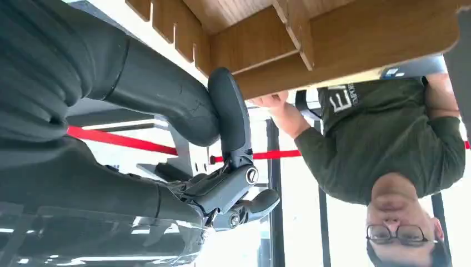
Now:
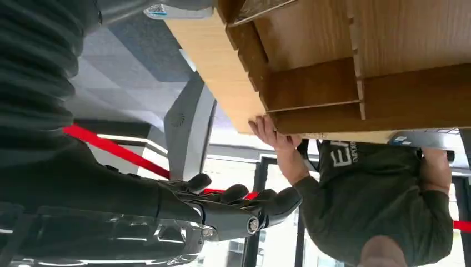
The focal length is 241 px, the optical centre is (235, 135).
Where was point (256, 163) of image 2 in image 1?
[265, 121]
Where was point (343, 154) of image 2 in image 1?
[342, 97]
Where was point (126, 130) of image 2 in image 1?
[132, 116]
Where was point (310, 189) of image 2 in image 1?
[312, 141]
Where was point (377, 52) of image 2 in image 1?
out of view
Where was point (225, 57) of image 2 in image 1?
hidden
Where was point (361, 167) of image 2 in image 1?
[362, 108]
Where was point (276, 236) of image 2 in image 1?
[297, 186]
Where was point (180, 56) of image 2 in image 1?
hidden
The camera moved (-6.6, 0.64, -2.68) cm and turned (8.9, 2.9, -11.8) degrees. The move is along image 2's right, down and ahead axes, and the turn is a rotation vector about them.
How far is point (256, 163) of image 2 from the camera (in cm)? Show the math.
Match in image 1: (265, 121)
Lens distortion: small
With the camera's turn undone = (265, 121) rotated by (-8.9, -2.9, 11.8) degrees = (251, 163)
Shift in x = 251 - 256 = -5 px, too small to triangulate
Depth by eye ≈ 365.4 cm
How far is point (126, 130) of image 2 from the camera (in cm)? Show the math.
Match in image 1: (132, 116)
Lens distortion: small
With the camera's turn undone = (132, 116) rotated by (-8.9, -2.9, 11.8) degrees = (120, 131)
Shift in x = 120 - 126 = -6 px, too small to triangulate
Depth by eye ≈ 333.0 cm
